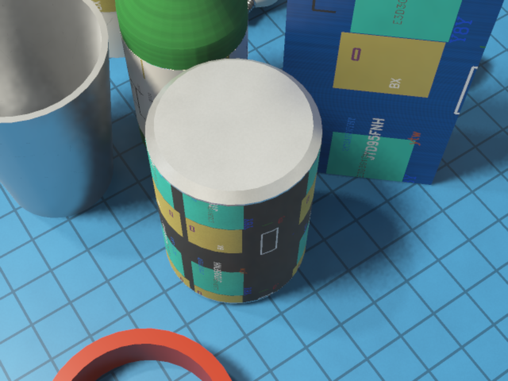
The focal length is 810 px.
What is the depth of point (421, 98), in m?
0.382
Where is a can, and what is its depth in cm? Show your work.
Position in the image: (234, 176)
Edges: (153, 180), (315, 180)
Size in pixels = 315 - 153 = 162 px
Physical size ≈ 6.9 cm
Depth = focal length * physical size / size in pixels = 810 * 6.9 / 162 = 34.5 cm
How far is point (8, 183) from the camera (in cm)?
40.3
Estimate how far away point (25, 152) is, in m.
0.362
